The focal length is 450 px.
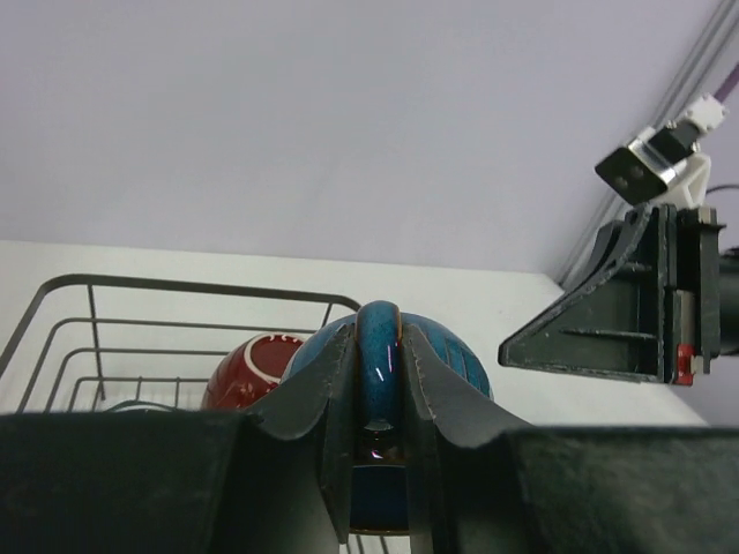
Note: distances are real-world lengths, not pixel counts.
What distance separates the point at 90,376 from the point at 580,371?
40.4cm

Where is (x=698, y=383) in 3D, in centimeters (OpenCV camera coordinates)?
(49.9, 16.4, 69.0)

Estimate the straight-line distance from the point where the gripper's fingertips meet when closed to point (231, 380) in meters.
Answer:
0.217

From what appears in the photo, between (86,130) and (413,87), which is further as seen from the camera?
(413,87)

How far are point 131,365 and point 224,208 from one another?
24.2cm

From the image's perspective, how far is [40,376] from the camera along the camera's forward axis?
0.387 meters

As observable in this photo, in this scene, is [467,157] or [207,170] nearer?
[207,170]

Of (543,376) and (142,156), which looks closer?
(142,156)

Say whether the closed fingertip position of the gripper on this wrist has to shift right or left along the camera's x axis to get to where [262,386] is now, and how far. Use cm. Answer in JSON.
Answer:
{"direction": "left", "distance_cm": 8.3}

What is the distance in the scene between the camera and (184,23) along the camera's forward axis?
1.496 ft

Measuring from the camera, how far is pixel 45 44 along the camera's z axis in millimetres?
427

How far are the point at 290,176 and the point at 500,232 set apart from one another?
0.394 m

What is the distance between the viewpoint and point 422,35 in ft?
1.793

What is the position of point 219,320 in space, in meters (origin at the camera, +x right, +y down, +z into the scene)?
(-0.178, 0.049, 0.515)

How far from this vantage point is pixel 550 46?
0.617 m

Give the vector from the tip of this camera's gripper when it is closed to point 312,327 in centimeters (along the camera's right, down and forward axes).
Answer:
(-7.8, 4.2, 40.5)

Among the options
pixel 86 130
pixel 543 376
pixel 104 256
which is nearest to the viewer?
pixel 86 130

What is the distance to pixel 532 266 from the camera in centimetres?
88.4

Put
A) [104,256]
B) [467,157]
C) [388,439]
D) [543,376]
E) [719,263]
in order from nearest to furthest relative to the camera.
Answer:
[388,439] → [719,263] → [104,256] → [543,376] → [467,157]

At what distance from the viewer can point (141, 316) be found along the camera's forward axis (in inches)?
18.97

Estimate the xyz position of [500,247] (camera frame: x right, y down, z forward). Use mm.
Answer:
(227, -55, 820)

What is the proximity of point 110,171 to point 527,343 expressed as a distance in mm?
496

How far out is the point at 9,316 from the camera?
1.407 ft

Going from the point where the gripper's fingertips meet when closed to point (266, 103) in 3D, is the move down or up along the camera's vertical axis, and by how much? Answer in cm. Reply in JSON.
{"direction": "up", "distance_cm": 22.5}

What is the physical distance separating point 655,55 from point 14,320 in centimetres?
90.9

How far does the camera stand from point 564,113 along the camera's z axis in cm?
69.2

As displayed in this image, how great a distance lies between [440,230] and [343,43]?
12.99 inches
